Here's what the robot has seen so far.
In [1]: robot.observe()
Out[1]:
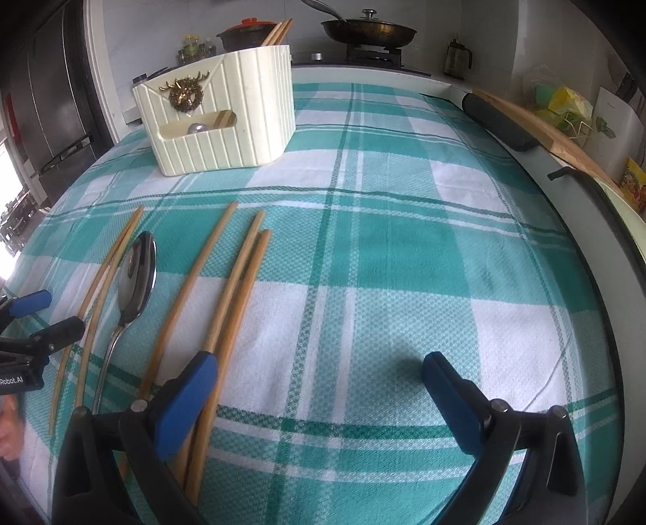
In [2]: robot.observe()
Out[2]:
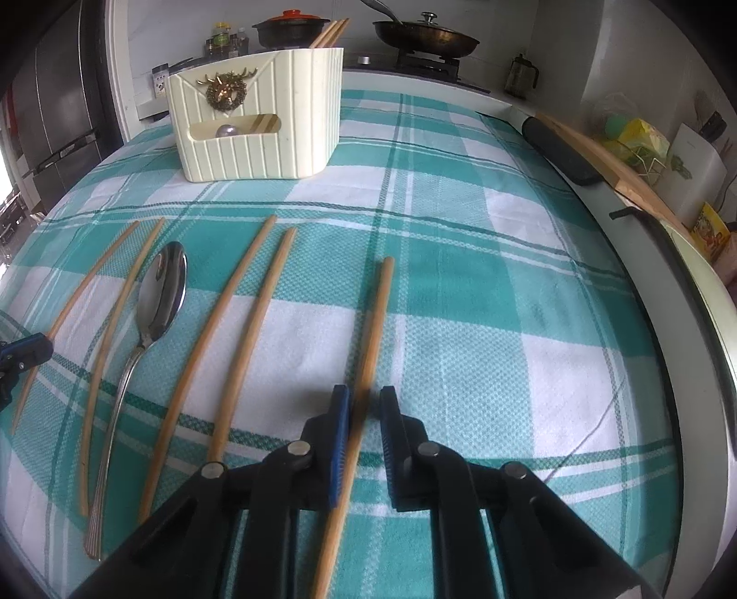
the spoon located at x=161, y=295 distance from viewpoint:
13.3 centimetres.
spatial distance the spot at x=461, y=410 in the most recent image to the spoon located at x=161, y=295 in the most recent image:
17.4 centimetres.
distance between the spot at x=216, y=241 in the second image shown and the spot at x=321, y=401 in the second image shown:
14.1 centimetres.
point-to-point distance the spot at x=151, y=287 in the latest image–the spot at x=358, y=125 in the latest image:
35.1 centimetres.
